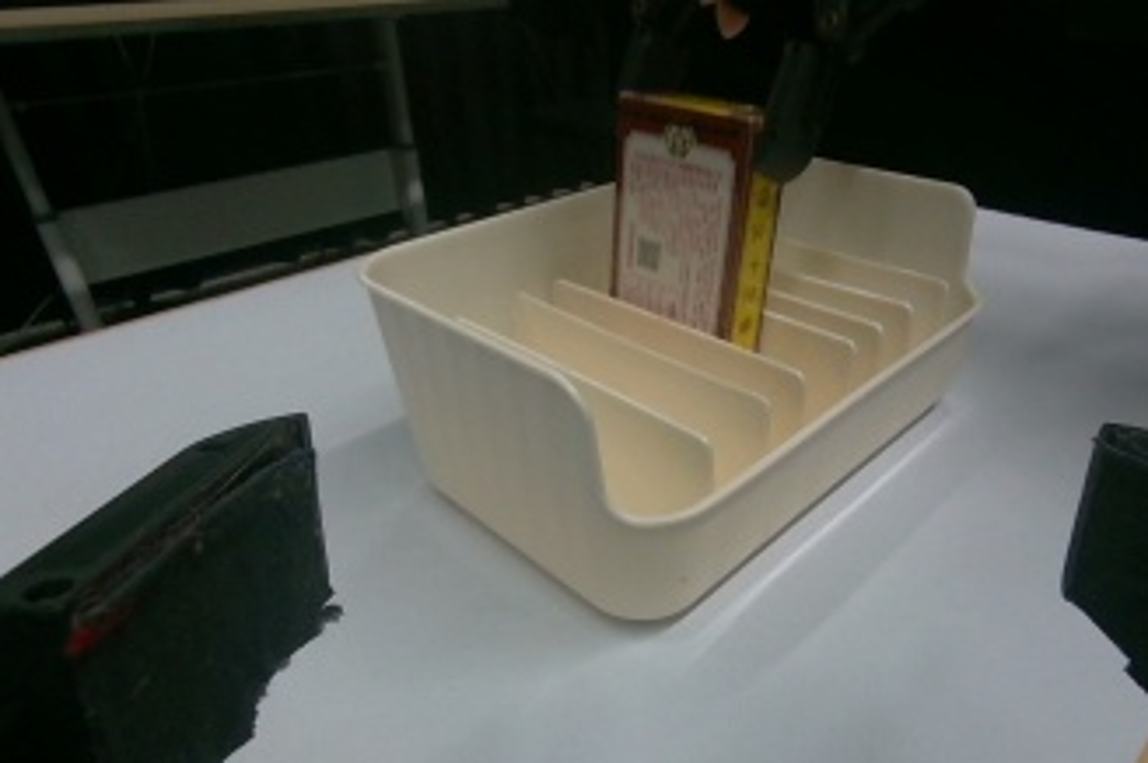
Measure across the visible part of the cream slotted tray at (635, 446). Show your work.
Actual size ≈ 23.7 cm
Edges: (423, 461), (979, 305)
Size in pixels = √((979 − 423)² + (461 − 305)²) = 577 px
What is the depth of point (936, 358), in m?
0.306
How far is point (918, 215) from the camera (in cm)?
33.5
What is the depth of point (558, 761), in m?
0.203
